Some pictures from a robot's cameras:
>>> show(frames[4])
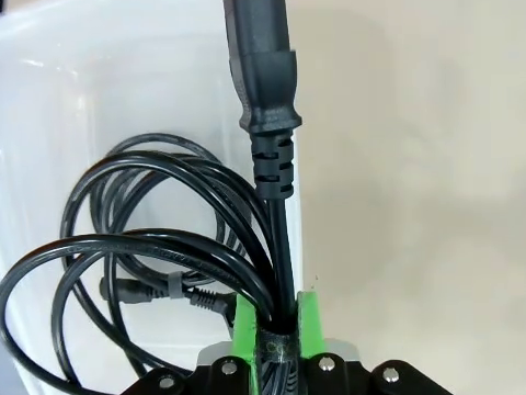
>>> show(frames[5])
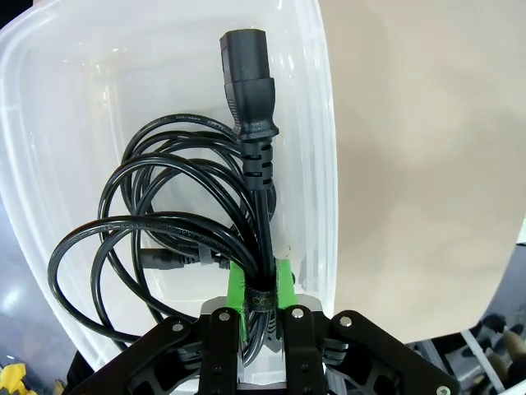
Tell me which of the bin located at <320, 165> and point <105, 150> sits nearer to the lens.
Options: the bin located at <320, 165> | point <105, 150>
the bin located at <320, 165>
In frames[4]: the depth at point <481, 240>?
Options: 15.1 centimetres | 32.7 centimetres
32.7 centimetres
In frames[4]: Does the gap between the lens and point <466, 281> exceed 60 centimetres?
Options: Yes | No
No
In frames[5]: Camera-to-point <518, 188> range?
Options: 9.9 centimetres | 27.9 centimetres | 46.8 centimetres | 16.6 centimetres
27.9 centimetres
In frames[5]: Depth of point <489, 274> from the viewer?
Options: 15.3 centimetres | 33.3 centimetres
33.3 centimetres
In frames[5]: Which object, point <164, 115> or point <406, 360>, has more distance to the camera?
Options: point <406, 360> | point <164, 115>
point <164, 115>
